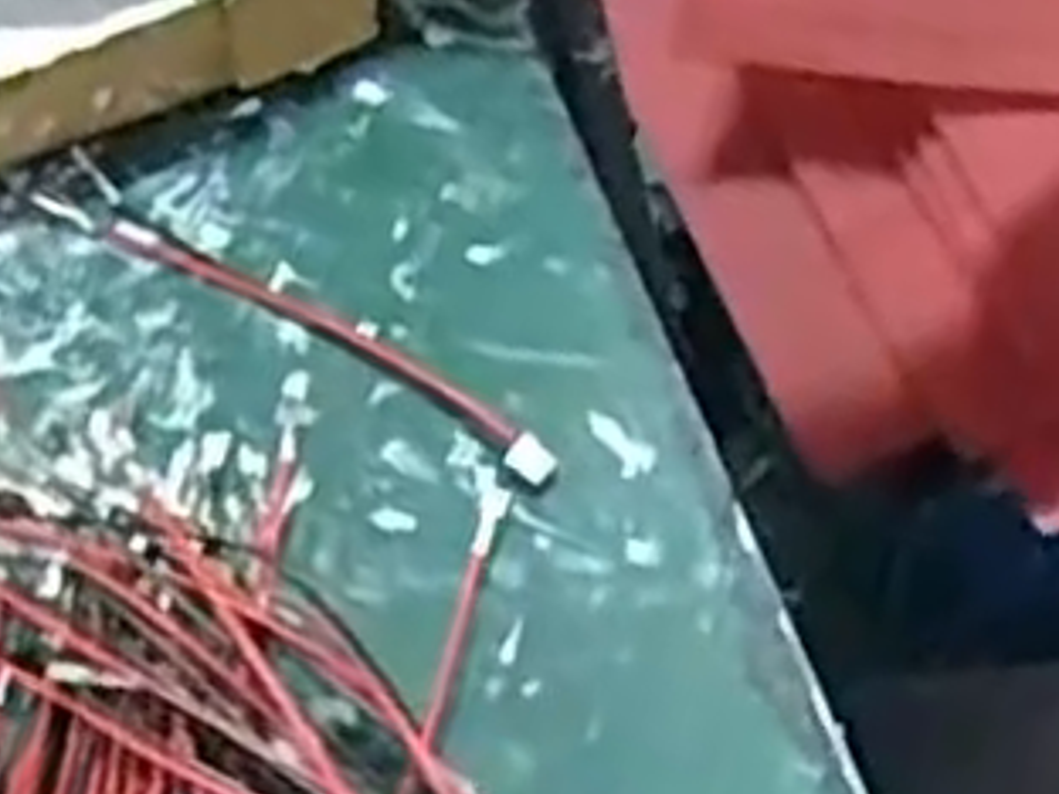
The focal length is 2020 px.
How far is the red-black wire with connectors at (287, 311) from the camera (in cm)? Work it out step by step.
Endpoints: (52, 195), (551, 486)
Physical size ~ 12.1 cm
Size in pixels = sqrt((551 - 52)**2 + (486 - 195)**2) = 578 px
Distance from the camera = focal length * physical size / size in pixels = 2020 * 12.1 / 578 = 42.3 cm
